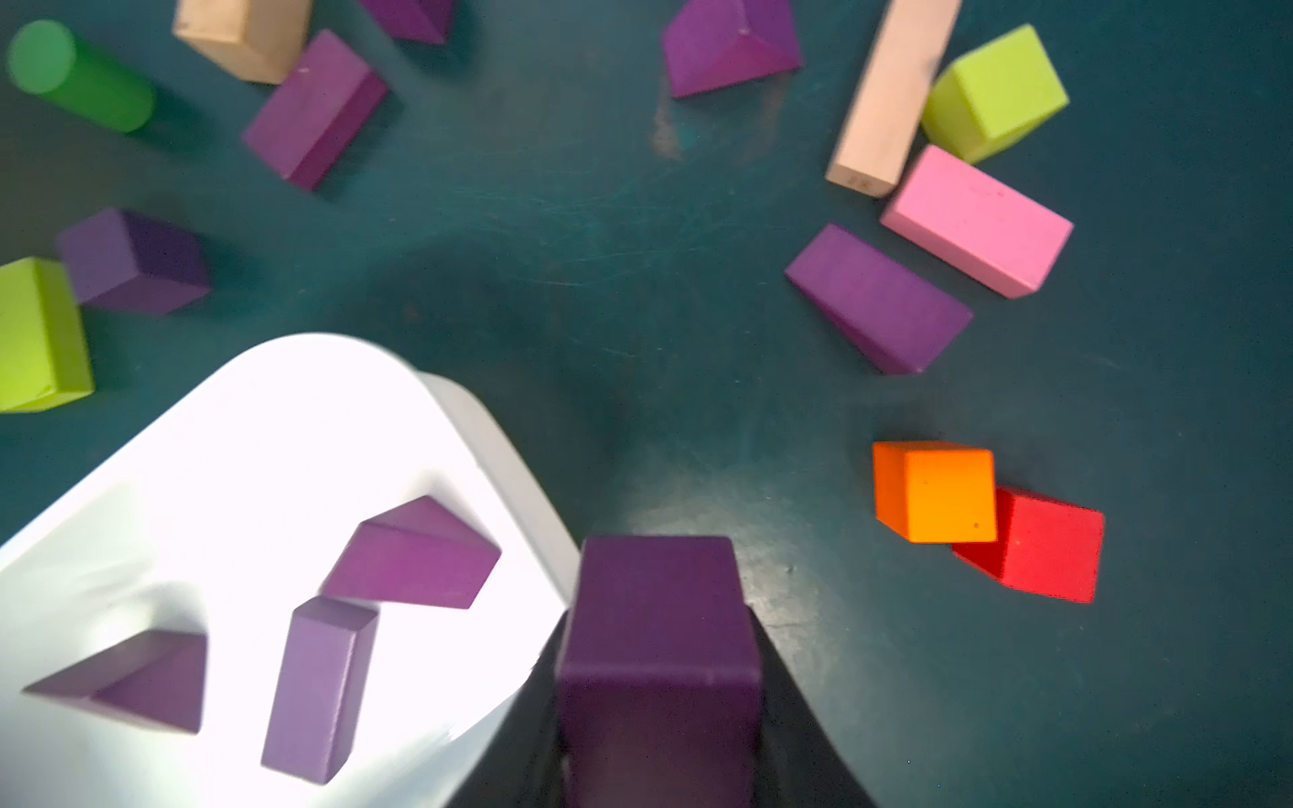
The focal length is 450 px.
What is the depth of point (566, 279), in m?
0.202
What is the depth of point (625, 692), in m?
0.064
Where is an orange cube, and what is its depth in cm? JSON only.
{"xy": [936, 481], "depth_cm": 15.9}
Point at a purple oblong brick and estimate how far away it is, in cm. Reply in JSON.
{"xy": [334, 629], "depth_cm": 18.4}
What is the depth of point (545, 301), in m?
0.202
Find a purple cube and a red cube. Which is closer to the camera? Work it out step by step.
Purple cube: pixel (657, 663), depth ≈ 6.5 cm
Red cube: pixel (1044, 553), depth ≈ 15.5 cm
Compare the depths: 6.5 < 15.5
Closer: purple cube
